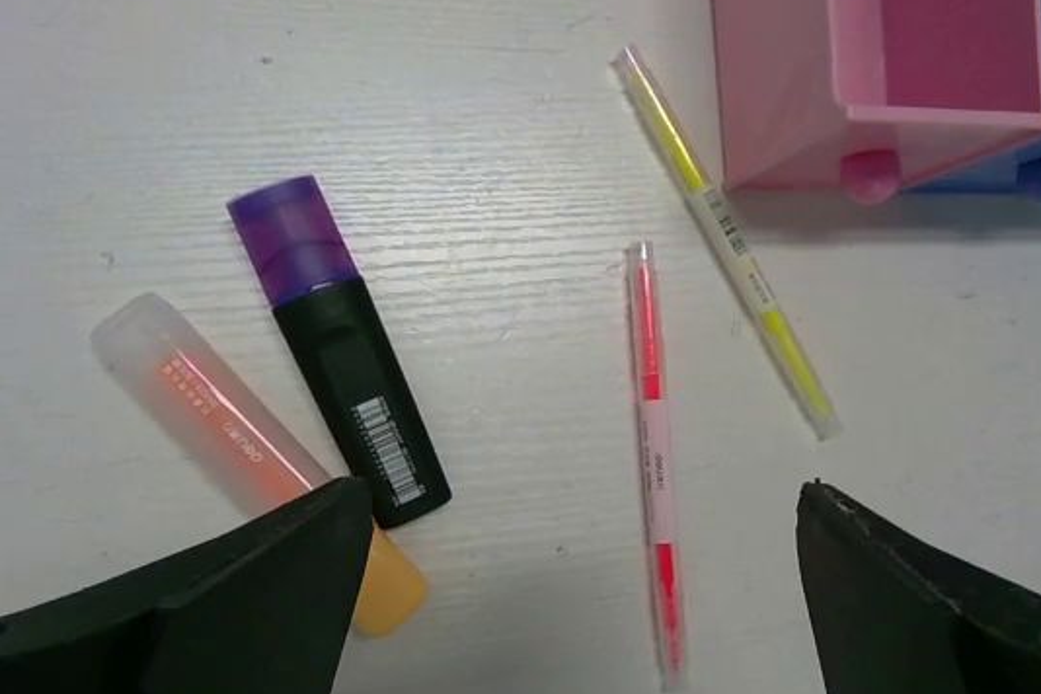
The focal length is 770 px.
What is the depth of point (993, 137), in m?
0.229
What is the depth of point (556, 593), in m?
0.256
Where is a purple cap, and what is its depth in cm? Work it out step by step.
Location: (295, 242)
Edge pixels: (268, 188), (313, 287)
Size in pixels = √((313 - 268)² + (287 - 188)²) = 109 px
Actual size ≈ 3.1 cm
Distance = focal length × actual size / size in pixels = 770 × 3.1 / 109 = 21.9 cm
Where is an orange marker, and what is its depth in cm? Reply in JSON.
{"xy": [254, 453], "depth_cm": 21.9}
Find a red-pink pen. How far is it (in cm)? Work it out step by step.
Location: (655, 466)
Edge pixels: (639, 244), (673, 687)
Size in pixels = √((673 - 639)² + (687 - 244)²) = 444 px
Actual size ≈ 15.4 cm
Distance = focal length × actual size / size in pixels = 770 × 15.4 / 444 = 26.7 cm
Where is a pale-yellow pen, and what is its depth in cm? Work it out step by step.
Location: (724, 238)
Edge pixels: (622, 52), (833, 434)
Size in pixels = √((833 - 622)² + (434 - 52)²) = 436 px
Actual size ≈ 15.5 cm
Distance = focal length × actual size / size in pixels = 770 × 15.5 / 436 = 27.4 cm
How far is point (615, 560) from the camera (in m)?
0.261
